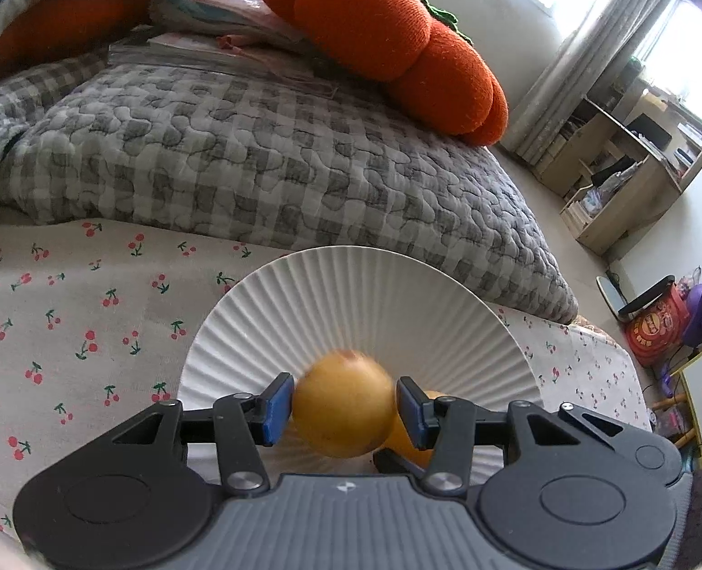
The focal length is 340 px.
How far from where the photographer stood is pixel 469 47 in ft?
0.911

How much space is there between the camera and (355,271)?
20.8 cm

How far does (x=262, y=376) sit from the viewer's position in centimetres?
16.0

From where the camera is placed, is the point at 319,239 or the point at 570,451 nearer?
the point at 570,451

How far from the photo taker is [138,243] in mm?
198

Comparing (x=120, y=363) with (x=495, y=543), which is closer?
(x=495, y=543)

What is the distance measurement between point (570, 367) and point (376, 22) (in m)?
0.389

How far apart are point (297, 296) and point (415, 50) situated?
245mm

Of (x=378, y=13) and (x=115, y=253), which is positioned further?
(x=378, y=13)

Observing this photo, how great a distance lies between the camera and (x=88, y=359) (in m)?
0.146

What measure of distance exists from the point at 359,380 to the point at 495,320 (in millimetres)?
119

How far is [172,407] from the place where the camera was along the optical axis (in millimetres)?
87

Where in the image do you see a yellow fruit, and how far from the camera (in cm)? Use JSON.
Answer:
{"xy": [342, 403], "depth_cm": 14.4}

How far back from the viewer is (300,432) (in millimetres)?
147

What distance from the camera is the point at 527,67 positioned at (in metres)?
1.678

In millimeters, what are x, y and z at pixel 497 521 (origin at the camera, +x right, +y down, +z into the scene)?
(26, 40, 44)

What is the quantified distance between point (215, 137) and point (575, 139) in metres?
2.325

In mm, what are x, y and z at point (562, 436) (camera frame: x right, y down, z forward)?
(56, 39, 70)
